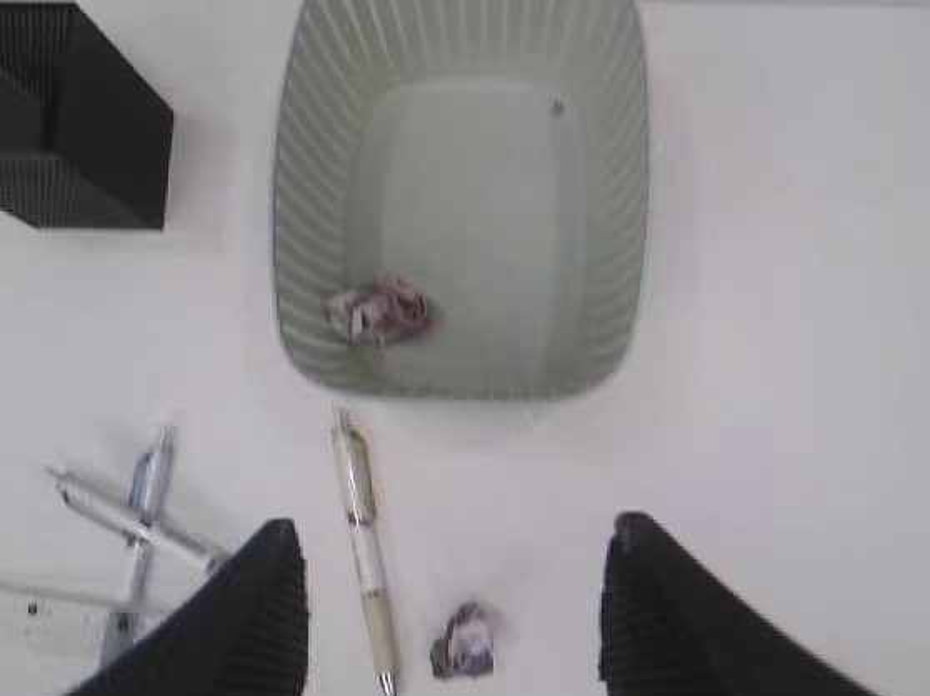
> Would the gripper have to move left or right to meet the ruler?
Left.
> what depth is the ruler at
I need it in cm.
41.2 centimeters.
> image from the wrist: is it up or down to get on the ruler
Down.
